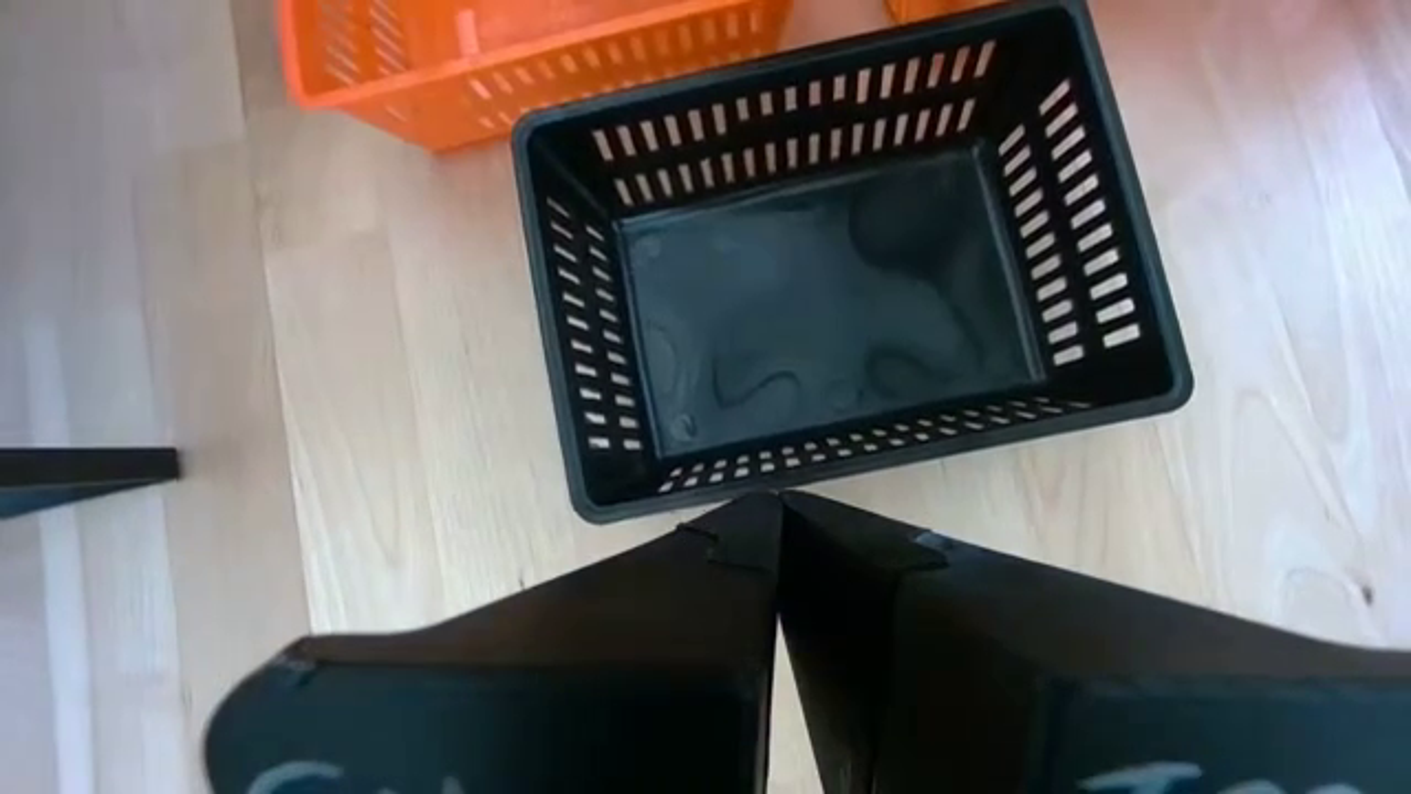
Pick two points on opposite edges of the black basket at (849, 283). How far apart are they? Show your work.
Real size ~ 15.2 cm
Edges: (541, 317), (1139, 197)
Apparent size = sqrt((1139 - 541)**2 + (317 - 197)**2) = 610 px
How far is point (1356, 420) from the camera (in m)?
0.21
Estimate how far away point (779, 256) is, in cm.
23.5
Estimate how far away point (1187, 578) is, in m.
0.21
